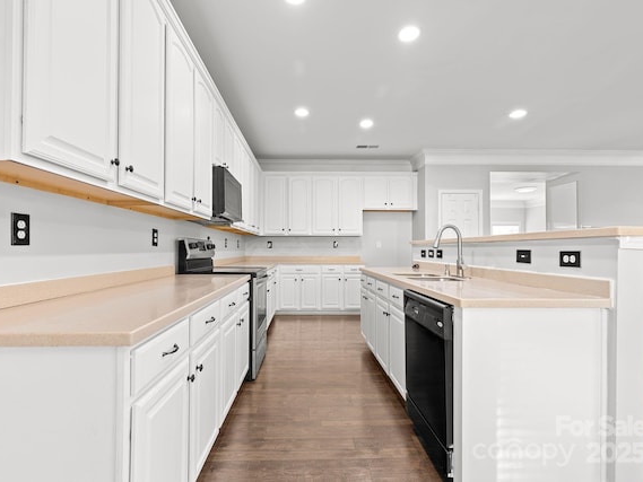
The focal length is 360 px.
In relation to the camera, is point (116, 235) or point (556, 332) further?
point (116, 235)

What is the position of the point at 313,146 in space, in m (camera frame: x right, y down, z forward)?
(-0.13, -1.47, 5.49)

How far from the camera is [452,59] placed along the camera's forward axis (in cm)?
307

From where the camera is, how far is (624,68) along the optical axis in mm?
3294

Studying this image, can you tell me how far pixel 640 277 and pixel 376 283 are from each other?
1874mm

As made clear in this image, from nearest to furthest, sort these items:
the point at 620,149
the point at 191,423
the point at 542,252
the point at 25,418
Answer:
the point at 25,418 → the point at 191,423 → the point at 542,252 → the point at 620,149

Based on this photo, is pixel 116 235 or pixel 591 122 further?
pixel 591 122

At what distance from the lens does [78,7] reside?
114 centimetres

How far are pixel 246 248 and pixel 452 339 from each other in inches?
198

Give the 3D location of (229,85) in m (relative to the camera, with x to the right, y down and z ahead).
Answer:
(-0.90, -1.53, 3.47)

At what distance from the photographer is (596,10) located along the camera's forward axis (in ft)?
8.18

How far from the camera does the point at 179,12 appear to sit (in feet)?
7.80

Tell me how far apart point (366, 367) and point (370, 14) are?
2.80 metres

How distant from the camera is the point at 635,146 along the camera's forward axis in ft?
18.6

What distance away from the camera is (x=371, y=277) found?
3427 millimetres

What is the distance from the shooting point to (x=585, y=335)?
1.50 metres

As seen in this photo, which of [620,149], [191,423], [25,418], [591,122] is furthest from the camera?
[620,149]

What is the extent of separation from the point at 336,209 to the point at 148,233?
3.93 metres

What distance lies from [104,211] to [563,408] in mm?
2352

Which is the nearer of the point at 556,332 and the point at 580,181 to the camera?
the point at 556,332

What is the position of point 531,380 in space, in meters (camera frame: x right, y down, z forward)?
(0.86, 0.58, 1.49)

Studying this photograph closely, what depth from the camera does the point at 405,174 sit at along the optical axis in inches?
243

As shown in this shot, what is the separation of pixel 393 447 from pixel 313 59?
9.51 feet
